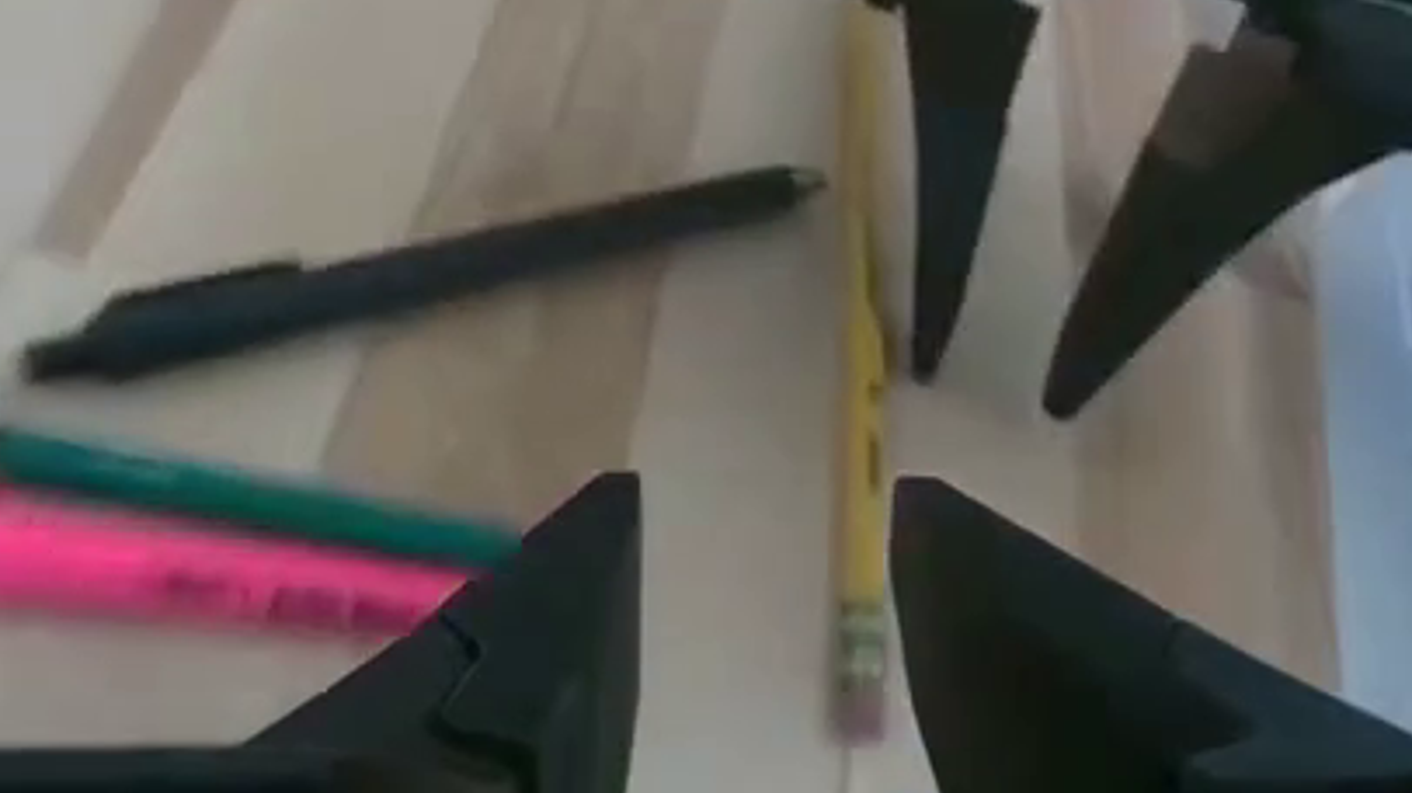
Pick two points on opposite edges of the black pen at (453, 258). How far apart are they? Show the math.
Real span ≈ 14.2 cm
Edge pixels: (26, 361), (811, 172)
Apparent span = √((811 − 26)² + (361 − 172)²) = 807 px
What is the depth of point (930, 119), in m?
0.192
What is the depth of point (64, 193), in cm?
17.7
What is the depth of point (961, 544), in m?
0.089
